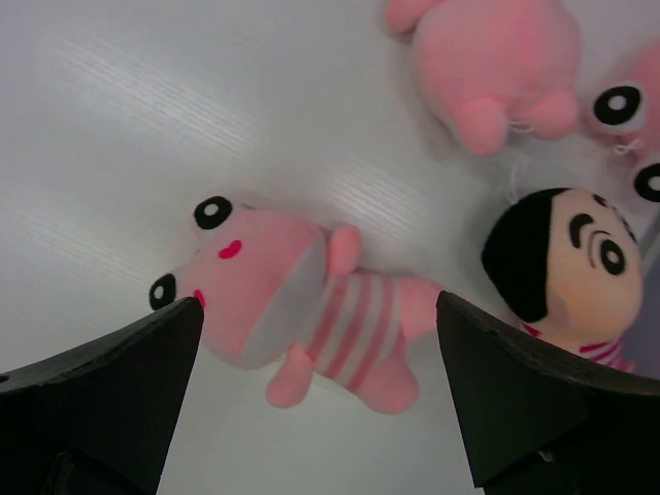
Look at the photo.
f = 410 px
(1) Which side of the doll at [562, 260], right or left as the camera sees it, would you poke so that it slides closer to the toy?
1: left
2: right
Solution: 2
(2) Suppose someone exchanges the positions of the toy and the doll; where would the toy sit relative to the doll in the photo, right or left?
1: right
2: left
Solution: 1
